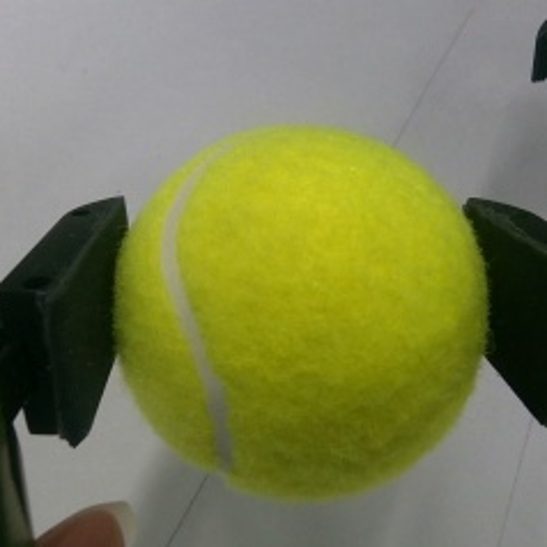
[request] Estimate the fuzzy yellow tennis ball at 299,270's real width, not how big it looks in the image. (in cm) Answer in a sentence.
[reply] The fuzzy yellow tennis ball at 299,270 is roughly 6.7cm across.
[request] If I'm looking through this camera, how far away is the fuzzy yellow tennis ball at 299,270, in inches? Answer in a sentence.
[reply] The fuzzy yellow tennis ball at 299,270 appears at a camera distance of 3.1in.
